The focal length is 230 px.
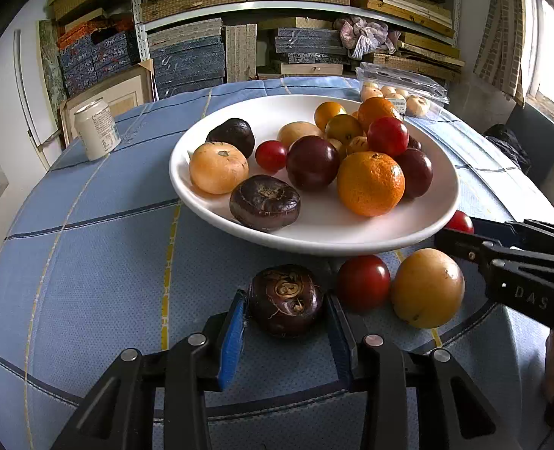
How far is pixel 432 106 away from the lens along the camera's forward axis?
13.00 inches

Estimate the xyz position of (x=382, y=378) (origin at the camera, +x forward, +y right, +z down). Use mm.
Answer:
(53, 31, 45)

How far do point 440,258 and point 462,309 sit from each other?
0.187 ft

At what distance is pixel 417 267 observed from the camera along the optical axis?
4.06 inches

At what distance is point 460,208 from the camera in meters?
0.178

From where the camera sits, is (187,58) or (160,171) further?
(187,58)

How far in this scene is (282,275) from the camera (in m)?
0.115

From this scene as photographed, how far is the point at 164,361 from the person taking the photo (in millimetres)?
66

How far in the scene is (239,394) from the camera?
93 millimetres

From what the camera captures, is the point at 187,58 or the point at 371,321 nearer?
the point at 371,321

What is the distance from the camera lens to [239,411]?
0.087 meters

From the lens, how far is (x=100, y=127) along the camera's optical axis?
0.822 feet

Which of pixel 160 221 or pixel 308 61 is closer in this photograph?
pixel 160 221

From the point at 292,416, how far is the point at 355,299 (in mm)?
69

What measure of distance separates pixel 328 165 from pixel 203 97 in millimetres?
382

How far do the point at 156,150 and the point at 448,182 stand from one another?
32.9cm

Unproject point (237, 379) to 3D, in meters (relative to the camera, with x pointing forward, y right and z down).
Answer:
(0.099, -0.021, 0.078)

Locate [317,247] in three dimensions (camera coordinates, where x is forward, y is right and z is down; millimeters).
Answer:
(108, 19, 11)

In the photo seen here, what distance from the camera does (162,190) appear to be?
0.205m

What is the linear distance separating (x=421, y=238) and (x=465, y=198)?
0.495 ft

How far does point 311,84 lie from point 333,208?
404 mm

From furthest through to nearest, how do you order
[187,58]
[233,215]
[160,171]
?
1. [187,58]
2. [160,171]
3. [233,215]

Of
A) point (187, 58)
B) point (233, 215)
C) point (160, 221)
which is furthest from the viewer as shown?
point (187, 58)
